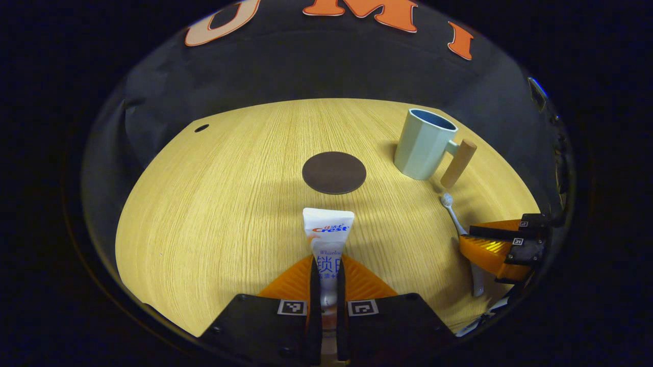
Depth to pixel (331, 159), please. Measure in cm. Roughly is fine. 24 cm
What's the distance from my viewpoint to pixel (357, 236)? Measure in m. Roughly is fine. 0.16 m
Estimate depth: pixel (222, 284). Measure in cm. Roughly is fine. 11 cm
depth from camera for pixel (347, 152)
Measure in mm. 255 mm
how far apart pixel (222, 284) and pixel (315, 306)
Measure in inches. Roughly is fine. 5 in
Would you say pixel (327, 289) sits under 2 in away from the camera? nope
